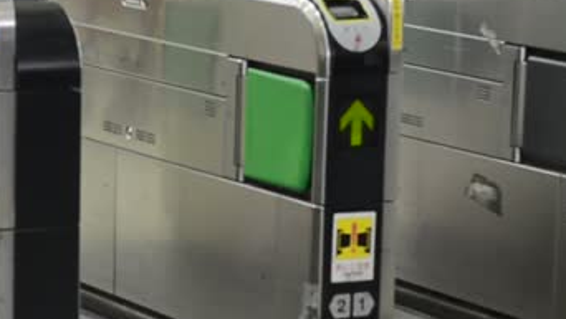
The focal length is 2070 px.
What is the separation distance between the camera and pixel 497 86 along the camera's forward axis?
6262mm

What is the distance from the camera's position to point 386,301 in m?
5.67

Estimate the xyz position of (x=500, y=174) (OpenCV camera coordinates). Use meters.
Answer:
(0.65, 0.05, 6.30)

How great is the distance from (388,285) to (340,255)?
196 mm

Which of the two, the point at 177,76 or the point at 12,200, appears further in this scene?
the point at 177,76

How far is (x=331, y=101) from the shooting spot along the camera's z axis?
17.8 feet

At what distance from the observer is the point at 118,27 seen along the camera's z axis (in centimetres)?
626

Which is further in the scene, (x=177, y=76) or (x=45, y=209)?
(x=177, y=76)

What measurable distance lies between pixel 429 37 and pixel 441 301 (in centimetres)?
84

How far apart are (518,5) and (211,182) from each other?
105 cm

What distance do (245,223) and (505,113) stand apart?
3.11 feet

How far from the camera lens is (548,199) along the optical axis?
20.2ft

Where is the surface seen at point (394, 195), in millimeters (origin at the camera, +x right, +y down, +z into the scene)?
(298, 98, 5579)

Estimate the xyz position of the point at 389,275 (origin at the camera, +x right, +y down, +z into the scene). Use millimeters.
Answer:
(289, 314, 5647)

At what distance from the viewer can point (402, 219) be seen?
6.74m

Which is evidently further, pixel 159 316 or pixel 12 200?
pixel 159 316

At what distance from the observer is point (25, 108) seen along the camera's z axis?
4.99 meters

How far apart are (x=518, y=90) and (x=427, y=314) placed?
0.87 meters

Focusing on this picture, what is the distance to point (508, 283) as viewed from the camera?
20.7ft

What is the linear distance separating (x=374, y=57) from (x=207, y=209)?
2.58 ft

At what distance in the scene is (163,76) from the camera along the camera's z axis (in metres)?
6.09
